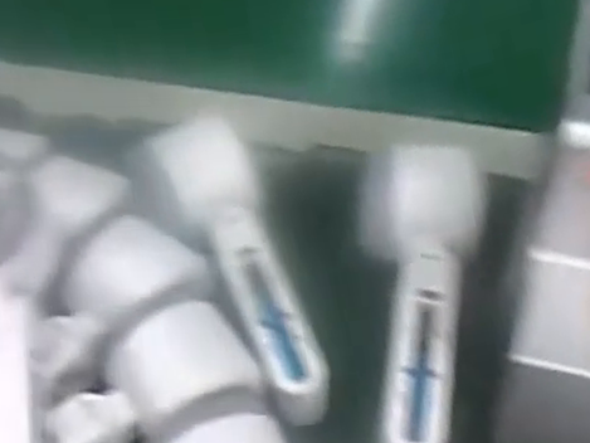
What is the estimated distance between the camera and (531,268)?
0.377 metres

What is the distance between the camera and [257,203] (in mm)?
458

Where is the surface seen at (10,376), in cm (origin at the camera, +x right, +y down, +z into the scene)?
(-11.4, 6.2, 36.8)

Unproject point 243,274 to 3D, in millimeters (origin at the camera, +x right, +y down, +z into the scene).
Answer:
(-24, 25, 430)

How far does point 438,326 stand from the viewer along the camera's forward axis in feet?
1.351

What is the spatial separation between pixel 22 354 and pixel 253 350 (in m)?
0.099

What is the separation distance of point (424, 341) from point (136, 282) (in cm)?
13.6

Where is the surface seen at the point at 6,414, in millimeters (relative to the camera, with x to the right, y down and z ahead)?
(-113, 76, 361)

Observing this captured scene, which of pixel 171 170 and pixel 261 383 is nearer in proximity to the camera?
pixel 261 383

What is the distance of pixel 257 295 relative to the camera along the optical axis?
1.397 feet

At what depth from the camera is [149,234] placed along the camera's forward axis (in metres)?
0.440

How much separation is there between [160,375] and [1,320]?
7.0 cm

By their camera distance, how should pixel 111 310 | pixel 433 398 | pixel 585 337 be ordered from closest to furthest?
pixel 585 337
pixel 433 398
pixel 111 310

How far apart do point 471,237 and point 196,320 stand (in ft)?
0.437

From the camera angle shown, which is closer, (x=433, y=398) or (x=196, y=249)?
(x=433, y=398)

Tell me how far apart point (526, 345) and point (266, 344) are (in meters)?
0.111

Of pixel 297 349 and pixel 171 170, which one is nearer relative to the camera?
pixel 297 349

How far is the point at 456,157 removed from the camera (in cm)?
44.0

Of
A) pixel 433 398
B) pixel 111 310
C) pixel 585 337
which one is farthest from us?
pixel 111 310

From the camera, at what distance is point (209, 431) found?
1.217 feet

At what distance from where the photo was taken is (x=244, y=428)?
0.377m

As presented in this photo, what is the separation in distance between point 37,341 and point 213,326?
76 mm

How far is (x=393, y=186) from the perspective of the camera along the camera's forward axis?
0.437m
